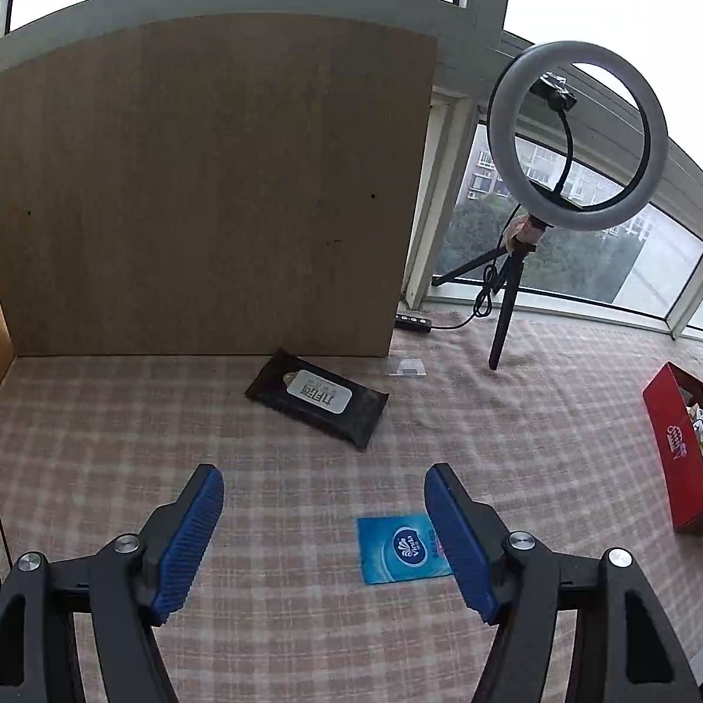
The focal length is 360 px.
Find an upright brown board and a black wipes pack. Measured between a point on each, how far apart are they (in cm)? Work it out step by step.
Upright brown board: at (207, 194), depth ≈ 33.2 cm
Black wipes pack: at (318, 402), depth ≈ 40.1 cm
Offset in the image plane ≈ 24.6 cm
Depth offset = 40.1 − 33.2 = 6.9 cm
Straight-line distance = √(offset in the image plane² + depth offset²) = √(24.6² + 6.9²) = 25.5 cm
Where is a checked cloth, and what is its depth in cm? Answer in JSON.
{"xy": [272, 652], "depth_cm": 23.0}
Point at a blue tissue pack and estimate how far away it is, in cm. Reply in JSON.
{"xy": [397, 551], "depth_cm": 30.3}
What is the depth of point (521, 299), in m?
0.608
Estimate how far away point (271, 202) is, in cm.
34.6
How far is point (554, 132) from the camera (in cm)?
34.0
